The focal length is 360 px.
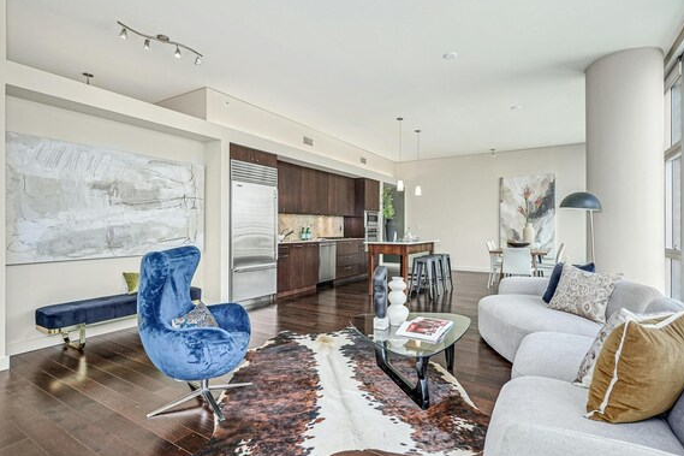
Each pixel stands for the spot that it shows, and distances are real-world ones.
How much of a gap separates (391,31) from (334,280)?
518cm

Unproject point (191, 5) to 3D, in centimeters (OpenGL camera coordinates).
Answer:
(-131, 194, -314)

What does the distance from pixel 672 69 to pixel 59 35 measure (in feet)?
21.4

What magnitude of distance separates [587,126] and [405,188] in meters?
6.51

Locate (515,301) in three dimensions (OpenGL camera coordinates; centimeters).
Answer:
(171, -73, -349)

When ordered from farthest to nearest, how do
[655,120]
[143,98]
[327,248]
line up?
[327,248] → [143,98] → [655,120]

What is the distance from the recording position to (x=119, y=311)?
3.80 meters

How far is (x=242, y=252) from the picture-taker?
5.35 meters

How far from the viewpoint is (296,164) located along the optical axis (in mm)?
6848

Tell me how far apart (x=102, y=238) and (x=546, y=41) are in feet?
17.5

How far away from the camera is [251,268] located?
18.0ft

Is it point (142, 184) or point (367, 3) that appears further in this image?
point (142, 184)

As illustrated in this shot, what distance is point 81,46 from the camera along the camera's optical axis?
12.6ft

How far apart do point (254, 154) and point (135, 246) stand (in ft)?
7.09

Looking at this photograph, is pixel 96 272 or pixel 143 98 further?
pixel 143 98

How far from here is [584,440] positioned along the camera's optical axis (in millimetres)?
1012

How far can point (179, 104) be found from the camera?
5351 mm

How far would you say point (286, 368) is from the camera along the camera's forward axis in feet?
9.82

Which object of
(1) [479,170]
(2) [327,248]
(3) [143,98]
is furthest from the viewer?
(1) [479,170]

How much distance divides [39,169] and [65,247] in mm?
836

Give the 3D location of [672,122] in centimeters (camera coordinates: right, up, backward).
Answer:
(386, 123, -414)

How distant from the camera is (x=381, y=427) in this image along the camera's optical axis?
209cm

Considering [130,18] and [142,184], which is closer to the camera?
[130,18]
